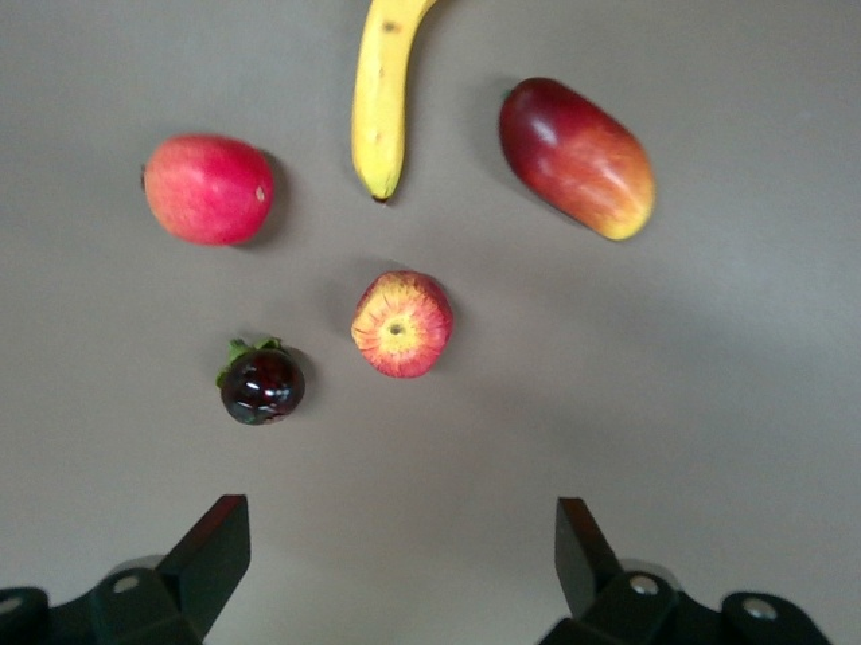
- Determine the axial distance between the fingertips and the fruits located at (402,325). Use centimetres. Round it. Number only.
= 19
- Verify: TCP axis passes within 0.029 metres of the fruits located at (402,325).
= no
